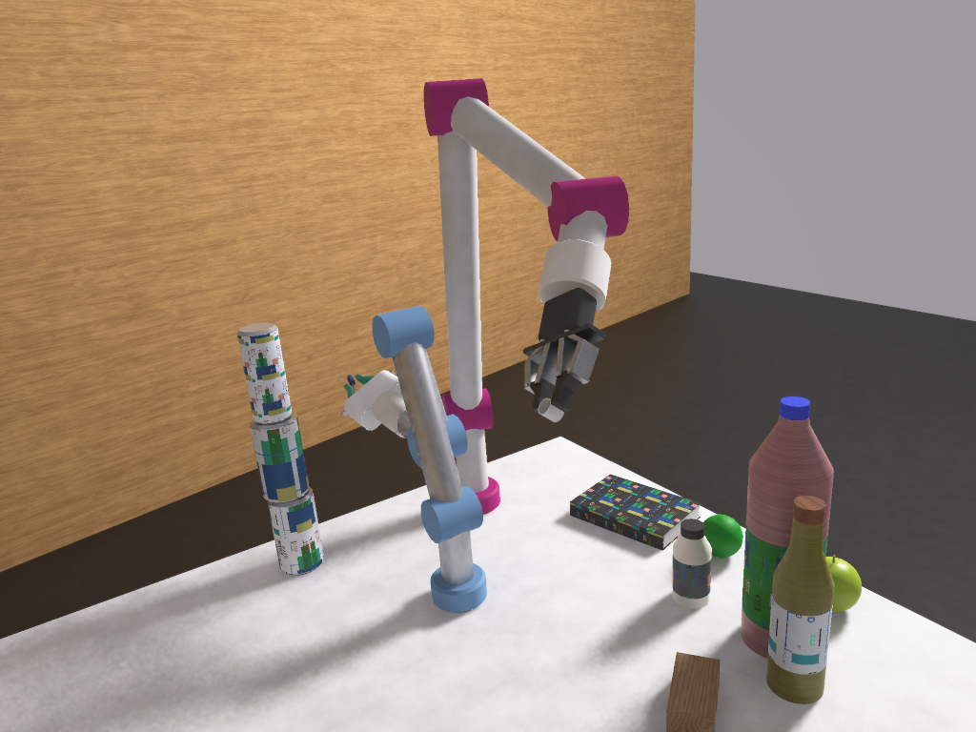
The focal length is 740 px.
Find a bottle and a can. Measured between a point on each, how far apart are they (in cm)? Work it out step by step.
Bottle: at (691, 565), depth ~ 94.2 cm
Can: at (264, 373), depth ~ 99.0 cm
Difference in the image plane ~ 61.2 cm
Depth difference = 99.0 - 94.2 = 4.8 cm
Straight-line distance = sqrt(difference in the image plane**2 + depth difference**2) = sqrt(61.2**2 + 4.8**2) = 61.4 cm
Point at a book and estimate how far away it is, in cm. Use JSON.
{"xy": [635, 510], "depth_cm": 115.4}
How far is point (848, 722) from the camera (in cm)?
77.3
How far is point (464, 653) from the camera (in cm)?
91.3
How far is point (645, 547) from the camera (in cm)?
110.1
